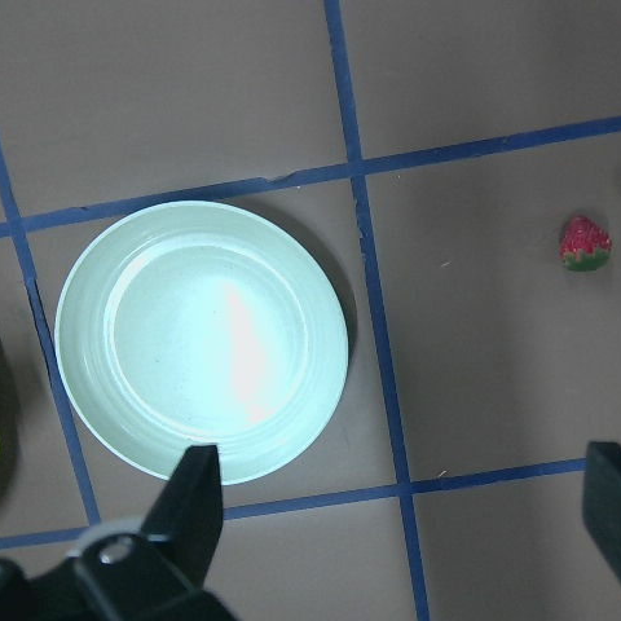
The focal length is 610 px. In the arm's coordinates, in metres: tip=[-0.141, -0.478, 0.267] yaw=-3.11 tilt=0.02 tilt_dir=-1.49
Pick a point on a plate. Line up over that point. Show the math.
Plate: pixel (199, 324)
Where the gripper would land: (383, 291)
Gap right in the image ≈ -0.129 m
Gap up in the image ≈ -0.021 m
Image right, in the arm's axes = (cos(yaw), sin(yaw)) = (cos(-3.11), sin(-3.11)) = (-1.000, -0.032)
Image up, in the arm's axes = (-sin(yaw), cos(yaw)) = (0.032, -1.000)
Move = gap right × image right + gap up × image up = -0.129 × (-1.000, -0.032) + (-0.021) × (0.032, -1.000) = (0.128, 0.025) m
Target = tip + move = (-0.141, -0.478) + (0.128, 0.025) = (-0.013, -0.453) m
Length of the move = √(0.128² + 0.025²) = 0.130 m
Lined up already (within 0.02 m)? 0.130 ≥ 0.02, so no
